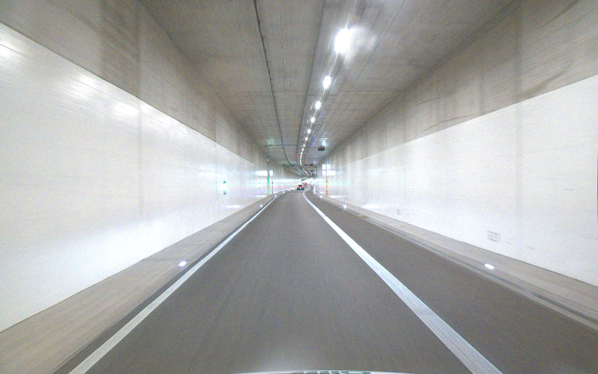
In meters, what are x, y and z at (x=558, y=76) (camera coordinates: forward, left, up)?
(8.62, -4.37, 1.75)

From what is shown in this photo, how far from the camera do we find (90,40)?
292 inches

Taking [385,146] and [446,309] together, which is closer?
[446,309]

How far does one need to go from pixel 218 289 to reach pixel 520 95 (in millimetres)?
6940

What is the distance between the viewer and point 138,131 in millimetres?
9668

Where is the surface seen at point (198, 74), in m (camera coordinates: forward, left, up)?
(16.25, 3.39, 3.37)

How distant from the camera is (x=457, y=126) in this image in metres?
13.7

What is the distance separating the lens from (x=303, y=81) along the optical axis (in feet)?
59.8

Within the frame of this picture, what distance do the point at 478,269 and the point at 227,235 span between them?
769 centimetres

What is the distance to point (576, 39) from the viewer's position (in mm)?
8059

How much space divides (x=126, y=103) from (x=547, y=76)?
7549 mm

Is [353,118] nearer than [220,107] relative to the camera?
No

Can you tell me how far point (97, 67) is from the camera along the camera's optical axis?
25.1ft

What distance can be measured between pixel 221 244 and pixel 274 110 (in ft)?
45.2

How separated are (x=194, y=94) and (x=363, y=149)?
704 inches

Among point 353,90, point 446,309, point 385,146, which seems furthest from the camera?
point 385,146

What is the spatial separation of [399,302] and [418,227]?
1090 cm

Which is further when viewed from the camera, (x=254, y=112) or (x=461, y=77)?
(x=254, y=112)

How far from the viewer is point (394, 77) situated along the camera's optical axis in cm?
1747

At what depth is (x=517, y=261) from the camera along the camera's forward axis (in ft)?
32.2

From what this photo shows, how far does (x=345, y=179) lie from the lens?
137ft

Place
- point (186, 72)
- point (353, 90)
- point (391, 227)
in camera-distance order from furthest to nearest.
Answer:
point (353, 90), point (391, 227), point (186, 72)

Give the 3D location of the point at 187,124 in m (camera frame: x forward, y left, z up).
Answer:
(14.18, 3.29, 1.61)
